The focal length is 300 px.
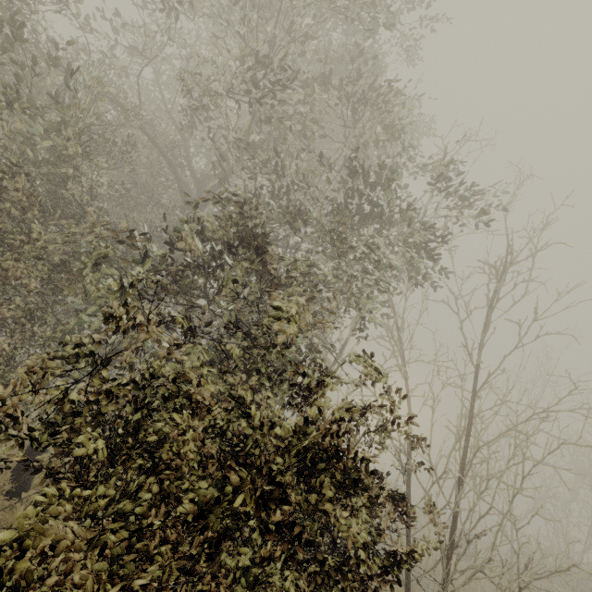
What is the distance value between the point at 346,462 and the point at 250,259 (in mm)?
2842

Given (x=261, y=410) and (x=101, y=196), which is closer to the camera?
(x=261, y=410)

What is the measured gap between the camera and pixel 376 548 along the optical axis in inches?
633

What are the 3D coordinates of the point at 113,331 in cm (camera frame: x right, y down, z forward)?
(-146, 29, 237)

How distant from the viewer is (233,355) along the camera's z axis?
274 centimetres

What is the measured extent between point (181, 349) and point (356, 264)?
15.0ft

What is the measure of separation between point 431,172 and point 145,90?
461 inches

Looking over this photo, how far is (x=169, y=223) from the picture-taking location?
10578mm

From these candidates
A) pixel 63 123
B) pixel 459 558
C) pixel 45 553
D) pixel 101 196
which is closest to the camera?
pixel 45 553

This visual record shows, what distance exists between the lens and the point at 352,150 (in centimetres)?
752

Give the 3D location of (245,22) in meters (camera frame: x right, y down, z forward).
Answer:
(-0.96, -5.19, 5.62)

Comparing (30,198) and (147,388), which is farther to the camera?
(30,198)

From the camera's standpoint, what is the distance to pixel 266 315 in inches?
178

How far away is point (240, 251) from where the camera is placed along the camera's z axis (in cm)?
409

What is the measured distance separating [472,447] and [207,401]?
733cm

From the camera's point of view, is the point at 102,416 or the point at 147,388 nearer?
the point at 102,416

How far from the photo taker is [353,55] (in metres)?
8.85

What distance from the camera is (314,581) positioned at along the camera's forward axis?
2.38 m

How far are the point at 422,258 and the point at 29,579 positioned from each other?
7.30 metres

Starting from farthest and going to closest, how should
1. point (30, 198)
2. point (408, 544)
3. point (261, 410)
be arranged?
point (408, 544) → point (30, 198) → point (261, 410)

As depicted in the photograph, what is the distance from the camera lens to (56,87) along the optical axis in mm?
8320

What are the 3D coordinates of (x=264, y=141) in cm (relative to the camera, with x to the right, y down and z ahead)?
(-86, -418, 799)

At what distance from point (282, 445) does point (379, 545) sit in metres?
20.0
